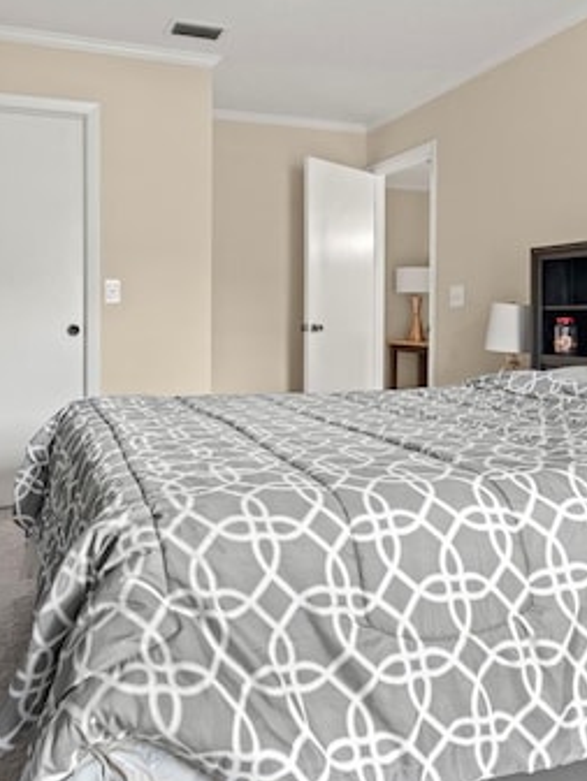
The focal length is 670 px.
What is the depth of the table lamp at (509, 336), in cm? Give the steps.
Opposite edges: (507, 302), (507, 369)
Actual size ≈ 33.6 cm
Apparent size = 369 − 302 = 67 px
Depth = focal length × actual size / apparent size = 670 × 33.6 / 67 = 336.0 cm
